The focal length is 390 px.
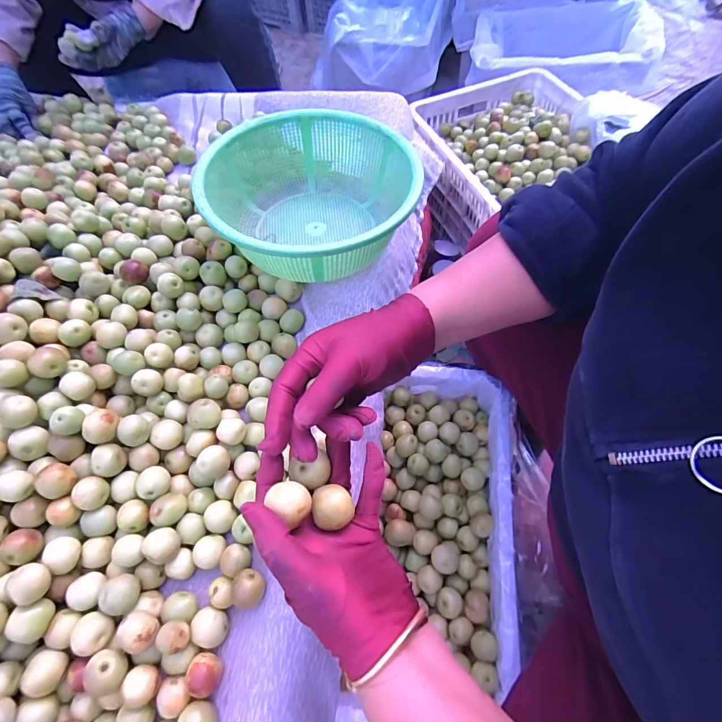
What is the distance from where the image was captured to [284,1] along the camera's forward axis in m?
1.48

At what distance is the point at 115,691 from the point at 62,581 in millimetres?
106

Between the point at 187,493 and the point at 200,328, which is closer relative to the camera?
the point at 187,493

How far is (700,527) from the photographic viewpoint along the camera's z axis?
6.93 inches

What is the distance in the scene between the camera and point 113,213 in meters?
0.57

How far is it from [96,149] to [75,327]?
0.47m

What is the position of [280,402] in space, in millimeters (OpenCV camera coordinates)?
(-57, 29, 278)

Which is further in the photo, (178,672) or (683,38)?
(683,38)

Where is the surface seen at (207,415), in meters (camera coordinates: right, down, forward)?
(-0.165, 0.059, 0.424)

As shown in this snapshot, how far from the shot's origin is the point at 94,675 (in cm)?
32.5

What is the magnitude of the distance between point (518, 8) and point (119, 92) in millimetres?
1302

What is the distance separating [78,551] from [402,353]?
35.5cm

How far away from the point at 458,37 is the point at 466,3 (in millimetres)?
88

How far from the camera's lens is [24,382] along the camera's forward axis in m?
0.41

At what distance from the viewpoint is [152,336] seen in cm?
46.5

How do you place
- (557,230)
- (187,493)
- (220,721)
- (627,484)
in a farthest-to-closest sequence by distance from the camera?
(187,493)
(220,721)
(557,230)
(627,484)

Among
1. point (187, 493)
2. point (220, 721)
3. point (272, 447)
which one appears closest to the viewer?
point (272, 447)

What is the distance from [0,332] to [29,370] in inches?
2.28

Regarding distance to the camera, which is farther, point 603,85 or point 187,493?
point 603,85

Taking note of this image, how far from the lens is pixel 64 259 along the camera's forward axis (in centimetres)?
46.5

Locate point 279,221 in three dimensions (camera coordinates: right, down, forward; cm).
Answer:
(-11.4, -19.4, 55.0)

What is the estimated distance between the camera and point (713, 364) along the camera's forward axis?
18.5 cm

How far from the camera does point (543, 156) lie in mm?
838
